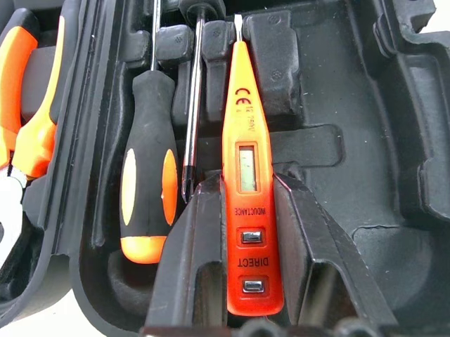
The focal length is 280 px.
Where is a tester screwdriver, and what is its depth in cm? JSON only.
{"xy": [246, 175], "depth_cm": 9.2}
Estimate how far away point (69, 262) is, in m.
0.105
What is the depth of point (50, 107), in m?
0.131
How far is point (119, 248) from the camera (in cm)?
11.3
